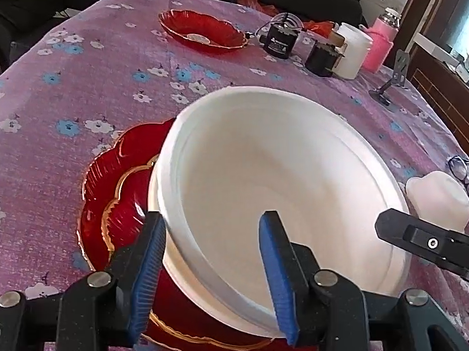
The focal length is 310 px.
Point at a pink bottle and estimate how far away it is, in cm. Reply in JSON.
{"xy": [385, 27], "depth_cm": 68.3}
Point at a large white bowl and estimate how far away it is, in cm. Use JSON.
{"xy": [245, 152], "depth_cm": 18.1}
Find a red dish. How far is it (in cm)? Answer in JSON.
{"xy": [209, 34], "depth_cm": 56.3}
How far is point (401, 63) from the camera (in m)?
0.576
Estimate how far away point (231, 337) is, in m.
0.147
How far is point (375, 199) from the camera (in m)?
0.176
